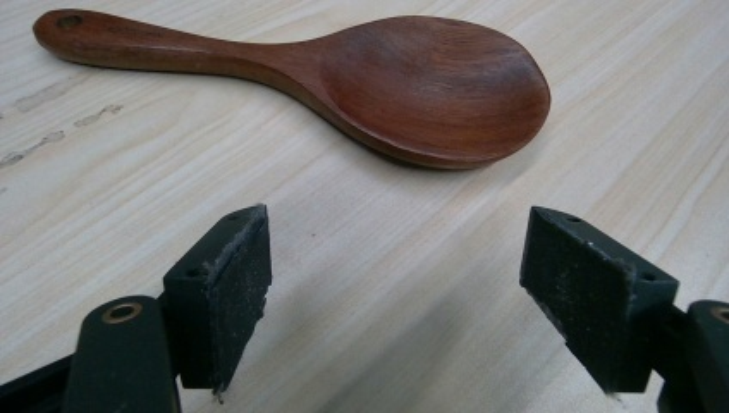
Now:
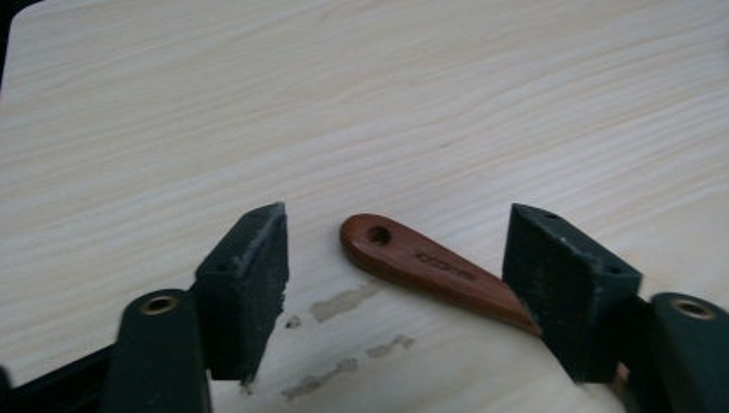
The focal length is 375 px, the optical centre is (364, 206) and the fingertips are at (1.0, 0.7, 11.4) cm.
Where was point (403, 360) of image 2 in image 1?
[110, 122]
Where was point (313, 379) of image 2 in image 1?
[17, 154]
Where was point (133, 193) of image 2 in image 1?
out of view
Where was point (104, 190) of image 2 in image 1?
out of view
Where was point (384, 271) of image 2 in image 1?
[95, 58]
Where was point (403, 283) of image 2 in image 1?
[115, 65]
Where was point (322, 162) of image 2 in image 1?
out of view
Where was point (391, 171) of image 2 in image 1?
out of view
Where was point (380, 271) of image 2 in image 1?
[92, 59]
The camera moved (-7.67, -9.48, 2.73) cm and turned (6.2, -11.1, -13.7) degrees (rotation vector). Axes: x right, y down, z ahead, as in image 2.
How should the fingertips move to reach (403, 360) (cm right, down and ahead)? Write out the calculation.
Match in image 1: (110, 122)
Lens distortion: small
Corrected for the turn = (110, 122) rotated by (-6.2, 11.1, 13.7) degrees = (227, 127)
Disparity in y = 127 − 360 = -233 px
Pixels from centre = 127 − 206 = -79 px
Depth = (focal length × move down − pixels from centre × move ahead) ÷ disparity = (375 × (-9.48) − (-79) × 2.73) ÷ (-233) = (-3555 − (-215.67)) ÷ (-233) = -3339.33 ÷ (-233) = 14.3 cm
Right of the camera = (x − centre x) × depth ÷ focal length = (403 − 364) × 14.3 ÷ 375 = 1.5 cm
Down from the camera = (y − centre y) × depth ÷ focal length = (360 − 206) × 14.3 ÷ 375 = 5.9 cm
Offset = (right, down, depth) − fingertips = (1.5, 5.9, 14.3) − (1.0, 0.7, 11.4) = (0.5, 5.2, 2.9) cm
Between the fingers? no
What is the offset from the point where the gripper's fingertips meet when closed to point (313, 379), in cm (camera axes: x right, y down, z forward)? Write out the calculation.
Match in image 1: (17, 154)
Lens distortion: small
Corrected for the turn = (17, 154) rotated by (-6.2, 11.1, 13.7) degrees = (150, 138)
Disparity in y = 138 − 379 = -241 px
Pixels from centre = 138 − 206 = -68 px
Depth = (focal length × move down − pixels from centre × move ahead) ÷ disparity = (375 × (-9.48) − (-68) × 2.73) ÷ (-241) = (-3555 − (-185.64)) ÷ (-241) = -3369.36 ÷ (-241) = 14.0 cm
Right of the camera = (x − centre x) × depth ÷ focal length = (313 − 364) × 14.0 ÷ 375 = -1.9 cm
Down from the camera = (y − centre y) × depth ÷ focal length = (379 − 206) × 14.0 ÷ 375 = 6.5 cm
Offset = (right, down, depth) − fingertips = (-1.9, 6.5, 14.0) − (1.0, 0.7, 11.4) = (-2.9, 5.8, 2.6) cm
Between the fingers? no
